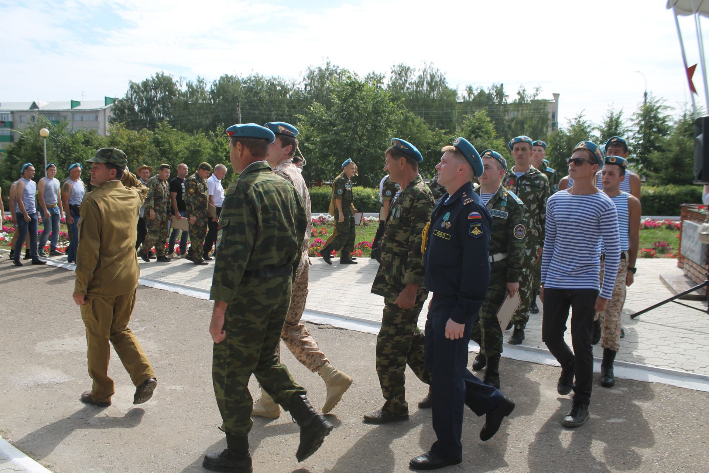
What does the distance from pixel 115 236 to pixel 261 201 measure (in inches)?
68.8

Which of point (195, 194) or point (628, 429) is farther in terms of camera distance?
point (195, 194)

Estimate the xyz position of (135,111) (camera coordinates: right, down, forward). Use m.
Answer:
(-29.96, -17.04, 73.69)

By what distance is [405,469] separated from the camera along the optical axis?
11.1 ft

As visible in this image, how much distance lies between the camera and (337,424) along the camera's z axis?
13.2 feet

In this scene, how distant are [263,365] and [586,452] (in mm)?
2216

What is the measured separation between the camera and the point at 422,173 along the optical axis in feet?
150

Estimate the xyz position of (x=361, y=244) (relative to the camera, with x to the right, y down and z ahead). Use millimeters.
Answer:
(181, 191, 13586)

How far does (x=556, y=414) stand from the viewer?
4.21 meters

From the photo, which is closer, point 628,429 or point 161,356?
point 628,429

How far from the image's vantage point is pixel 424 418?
413 cm

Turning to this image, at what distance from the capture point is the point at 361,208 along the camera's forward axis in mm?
25734

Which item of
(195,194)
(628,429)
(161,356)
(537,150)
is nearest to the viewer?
(628,429)

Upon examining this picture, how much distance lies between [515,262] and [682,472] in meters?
1.90

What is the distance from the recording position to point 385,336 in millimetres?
3992

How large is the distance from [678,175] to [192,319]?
1064 inches

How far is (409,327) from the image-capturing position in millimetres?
3994

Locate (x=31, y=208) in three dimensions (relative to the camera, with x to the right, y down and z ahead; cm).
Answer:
(-640, -56, 1069)

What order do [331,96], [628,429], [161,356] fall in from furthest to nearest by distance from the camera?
[331,96] > [161,356] > [628,429]

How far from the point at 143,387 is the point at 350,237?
7.10 metres

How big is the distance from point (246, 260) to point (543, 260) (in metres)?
2.53

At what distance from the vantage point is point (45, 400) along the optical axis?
4.42 metres
